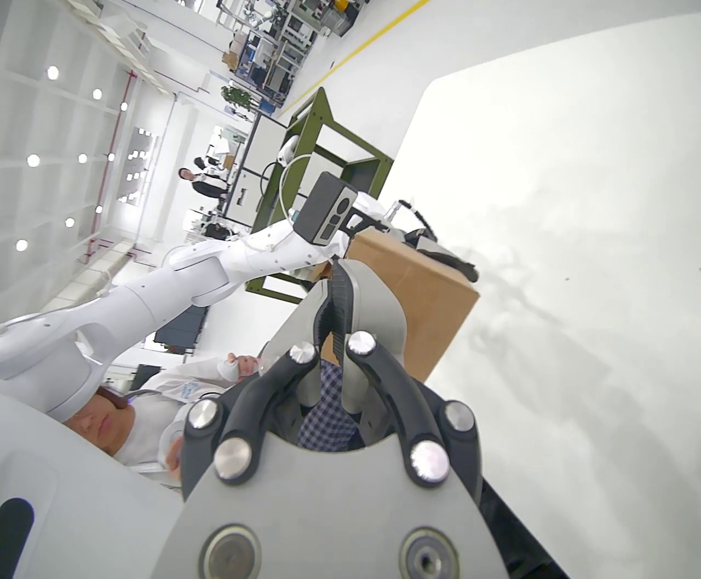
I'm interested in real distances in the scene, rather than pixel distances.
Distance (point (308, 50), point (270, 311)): 4.75 m
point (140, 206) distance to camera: 5.58 m
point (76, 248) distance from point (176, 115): 3.46 m
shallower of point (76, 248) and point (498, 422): point (498, 422)
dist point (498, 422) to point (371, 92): 2.68 m
